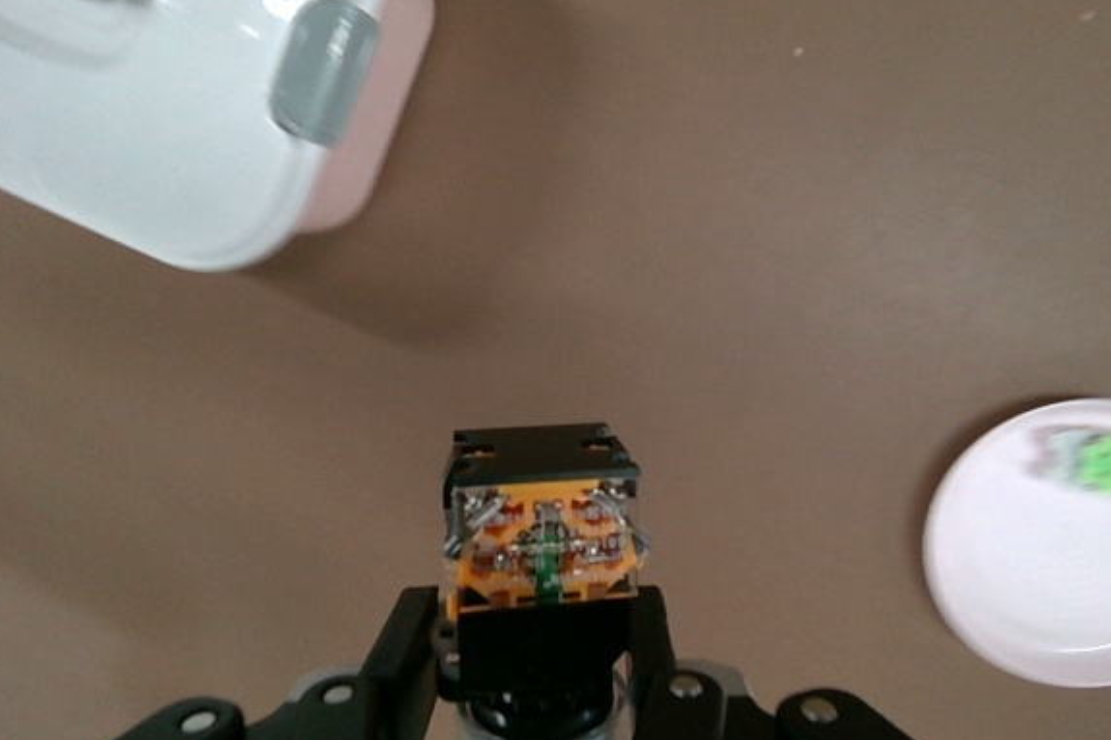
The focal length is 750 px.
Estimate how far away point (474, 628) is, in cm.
13.1
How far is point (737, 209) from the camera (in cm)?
48.2
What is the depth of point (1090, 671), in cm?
47.2
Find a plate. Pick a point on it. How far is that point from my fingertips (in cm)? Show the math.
Where the fingertips would meet: at (528, 625), depth ≈ 16.4 cm
Plate: at (1057, 547), depth ≈ 47.6 cm
Forward = object depth - fingertip depth = 47.6 - 16.4 = 31.2 cm
Right of the fingertips ≈ 31.9 cm
Down from the fingertips ≈ 6.5 cm
Straight-line distance = sqrt(forward^2 + right^2 + down^2) = sqrt(31.2^2 + 31.9^2 + 6.5^2) = 45.1 cm
